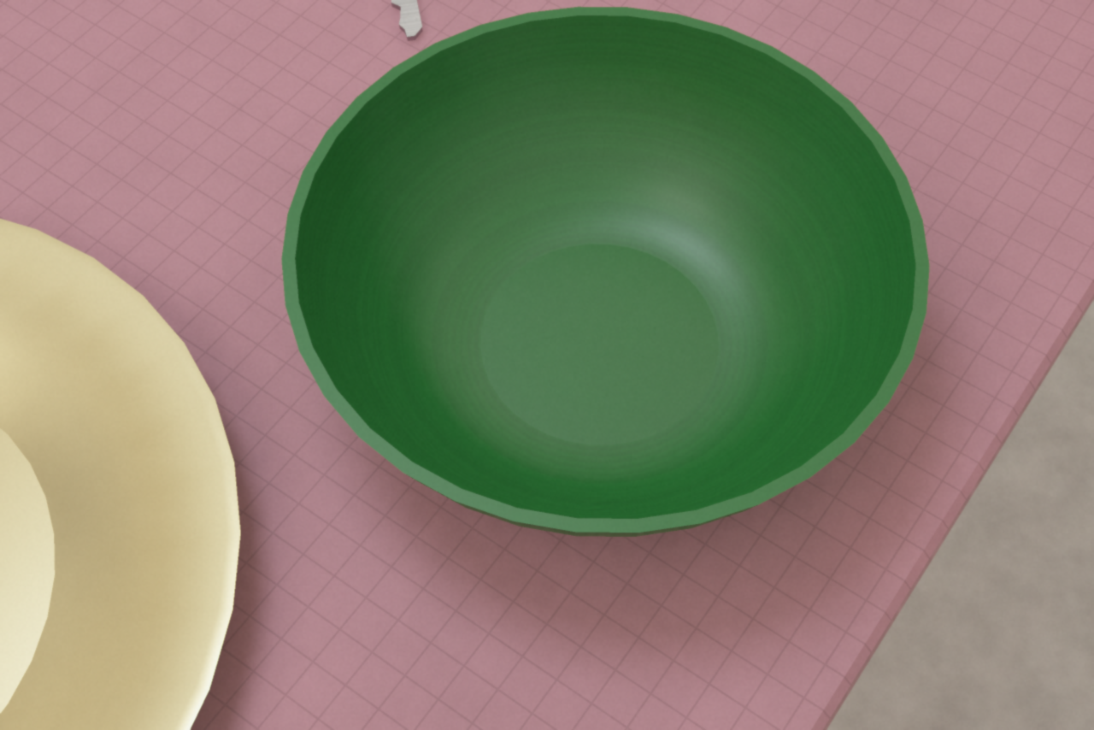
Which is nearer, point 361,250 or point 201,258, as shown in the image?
point 361,250

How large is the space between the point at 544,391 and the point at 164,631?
0.344ft

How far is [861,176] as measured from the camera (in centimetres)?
34.7

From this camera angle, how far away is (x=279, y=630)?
0.33 meters

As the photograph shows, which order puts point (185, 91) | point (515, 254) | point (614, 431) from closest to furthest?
point (614, 431)
point (515, 254)
point (185, 91)

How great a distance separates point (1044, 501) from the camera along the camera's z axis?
1.34 meters

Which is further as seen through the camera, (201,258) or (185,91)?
(185,91)

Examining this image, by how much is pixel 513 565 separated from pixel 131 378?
0.331 ft

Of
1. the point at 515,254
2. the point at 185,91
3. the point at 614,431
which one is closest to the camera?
the point at 614,431

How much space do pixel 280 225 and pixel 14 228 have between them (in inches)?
2.60

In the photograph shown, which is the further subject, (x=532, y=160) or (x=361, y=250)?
(x=532, y=160)

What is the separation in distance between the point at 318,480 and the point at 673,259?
10.6 centimetres

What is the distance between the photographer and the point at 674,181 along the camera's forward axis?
1.244ft

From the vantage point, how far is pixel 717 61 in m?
0.36

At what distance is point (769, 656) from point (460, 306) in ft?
0.38

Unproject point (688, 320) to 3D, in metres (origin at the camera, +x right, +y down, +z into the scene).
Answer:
(0.035, -0.011, 0.367)

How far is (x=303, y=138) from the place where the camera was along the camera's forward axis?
1.323ft

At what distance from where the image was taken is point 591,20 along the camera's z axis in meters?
0.36

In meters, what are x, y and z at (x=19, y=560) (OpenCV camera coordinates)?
(-0.120, 0.044, 0.333)

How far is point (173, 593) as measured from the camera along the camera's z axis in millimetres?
318

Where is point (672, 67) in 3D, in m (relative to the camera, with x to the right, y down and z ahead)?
(0.032, -0.075, 0.370)

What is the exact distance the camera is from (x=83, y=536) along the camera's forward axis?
1.093 feet

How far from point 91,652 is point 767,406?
0.531ft
